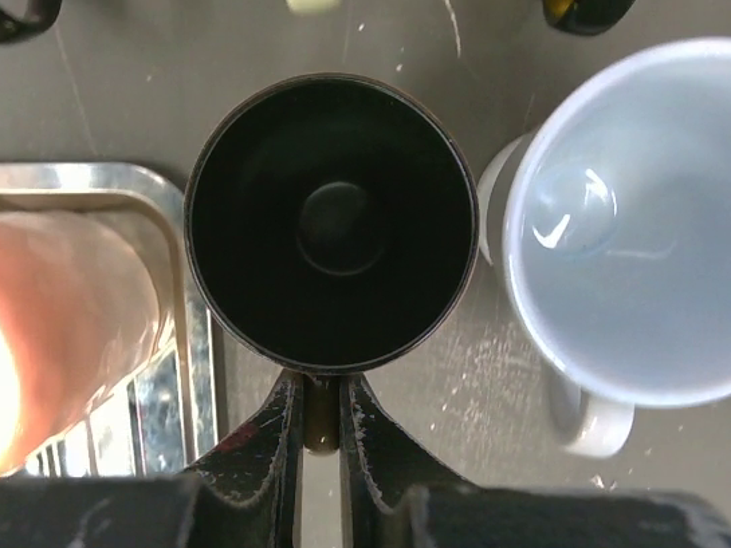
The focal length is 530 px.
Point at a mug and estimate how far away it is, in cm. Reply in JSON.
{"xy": [624, 240], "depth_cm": 18.3}
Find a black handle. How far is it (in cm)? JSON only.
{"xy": [582, 6], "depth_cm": 13.8}
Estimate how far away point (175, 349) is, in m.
0.233
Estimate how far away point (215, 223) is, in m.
0.121
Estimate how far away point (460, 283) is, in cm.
11.3
